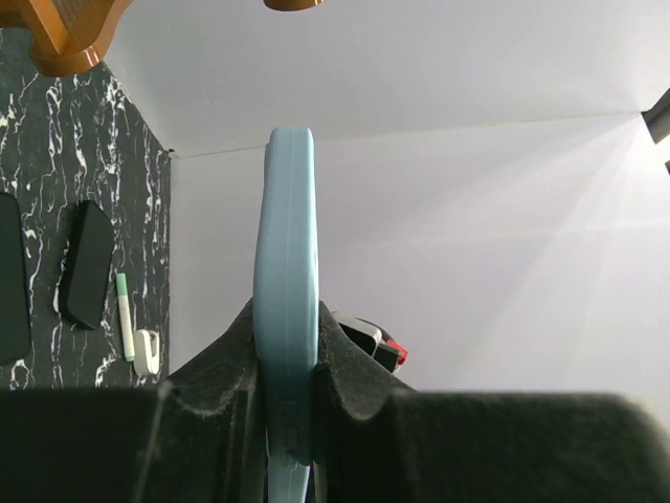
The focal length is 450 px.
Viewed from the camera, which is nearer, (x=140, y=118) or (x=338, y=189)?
(x=140, y=118)

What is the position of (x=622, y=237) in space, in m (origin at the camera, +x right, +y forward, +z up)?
(0.521, 0.866, 0.026)

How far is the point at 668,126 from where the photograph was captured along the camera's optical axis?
2502 millimetres

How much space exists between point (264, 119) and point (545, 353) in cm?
65.5

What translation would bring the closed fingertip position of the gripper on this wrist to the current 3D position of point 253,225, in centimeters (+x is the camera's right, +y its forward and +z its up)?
(-14.8, 74.9, 7.0)

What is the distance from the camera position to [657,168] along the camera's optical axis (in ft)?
2.973

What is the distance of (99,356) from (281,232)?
0.533 m

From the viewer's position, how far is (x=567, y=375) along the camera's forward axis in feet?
2.616

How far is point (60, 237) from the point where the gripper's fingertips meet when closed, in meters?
0.441

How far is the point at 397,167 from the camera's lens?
0.924 meters

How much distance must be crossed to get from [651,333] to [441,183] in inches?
17.35

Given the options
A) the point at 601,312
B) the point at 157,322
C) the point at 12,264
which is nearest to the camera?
the point at 12,264

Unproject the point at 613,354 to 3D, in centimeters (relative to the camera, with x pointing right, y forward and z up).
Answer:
(47.2, 80.4, -17.6)

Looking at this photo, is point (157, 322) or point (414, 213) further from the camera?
point (414, 213)

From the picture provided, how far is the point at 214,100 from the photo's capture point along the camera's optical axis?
779 mm

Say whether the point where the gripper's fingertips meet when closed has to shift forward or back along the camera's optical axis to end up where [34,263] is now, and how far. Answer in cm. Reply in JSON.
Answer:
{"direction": "forward", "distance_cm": 27.7}

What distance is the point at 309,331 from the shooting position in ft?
0.315

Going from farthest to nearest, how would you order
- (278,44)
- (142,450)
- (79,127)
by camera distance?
1. (278,44)
2. (79,127)
3. (142,450)

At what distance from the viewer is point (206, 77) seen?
72.1cm

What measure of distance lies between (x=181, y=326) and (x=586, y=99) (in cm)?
87.7

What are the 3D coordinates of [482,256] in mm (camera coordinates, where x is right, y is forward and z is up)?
(270, 863, -9)

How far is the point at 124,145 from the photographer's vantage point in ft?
2.206

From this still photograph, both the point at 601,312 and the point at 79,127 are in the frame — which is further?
the point at 601,312

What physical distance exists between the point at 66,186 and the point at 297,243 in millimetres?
508

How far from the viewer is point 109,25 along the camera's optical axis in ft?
0.858

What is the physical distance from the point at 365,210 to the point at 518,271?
30.1 cm

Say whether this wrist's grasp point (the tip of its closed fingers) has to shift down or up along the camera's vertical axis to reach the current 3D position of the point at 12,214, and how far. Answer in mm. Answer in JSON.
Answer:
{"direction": "up", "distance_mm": 53}
